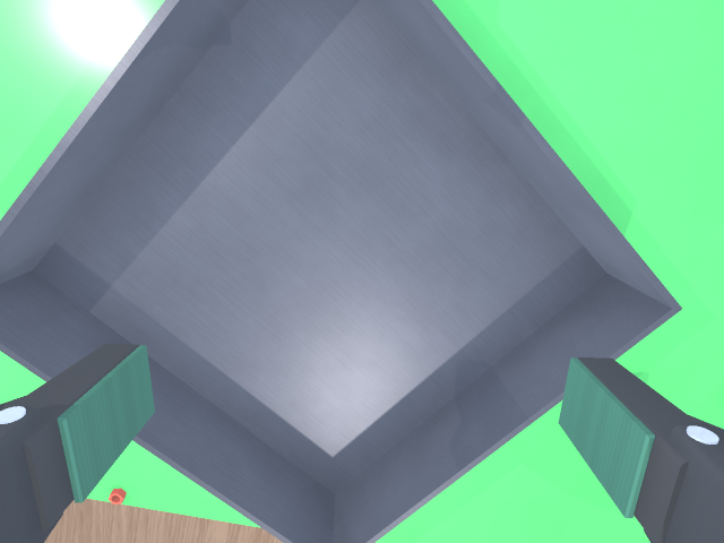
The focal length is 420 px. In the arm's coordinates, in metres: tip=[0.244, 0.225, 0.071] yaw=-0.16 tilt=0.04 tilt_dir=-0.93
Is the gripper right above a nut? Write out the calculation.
Nut: at (117, 496)
Spot straight below the gripper: (354, 245)
Gap right in the picture ≈ -0.170 m
Gap up in the picture ≈ -0.195 m
Picture right, in the arm's axes = (cos(yaw), sin(yaw)) = (cos(-0.16), sin(-0.16)) = (0.987, -0.159)
Picture up, in the arm's axes = (-sin(yaw), cos(yaw)) = (0.159, 0.987)
Move = gap right · picture right + gap up · picture up = -0.170 · (0.987, -0.159) + (-0.195) · (0.159, 0.987) = (-0.199, -0.165) m
Goal = tip + move = (0.244, 0.225) + (-0.199, -0.165) = (0.045, 0.060) m
Distance to move = √((-0.199)² + (-0.165)²) = 0.259 m
Lined up (within 0.02 m)? 0.259 ≥ 0.02, so no
